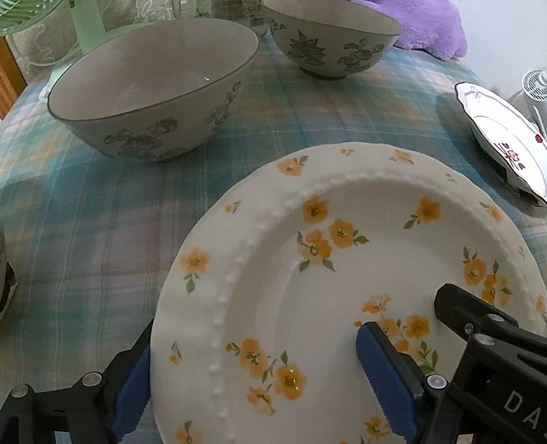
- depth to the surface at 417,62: 30.3cm
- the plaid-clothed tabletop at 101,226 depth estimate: 14.5cm
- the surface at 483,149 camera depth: 21.4cm
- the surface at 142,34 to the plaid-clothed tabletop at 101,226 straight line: 14.1cm
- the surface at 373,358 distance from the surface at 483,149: 24.7cm
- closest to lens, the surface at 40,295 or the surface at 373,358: the surface at 373,358
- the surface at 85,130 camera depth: 10.0cm
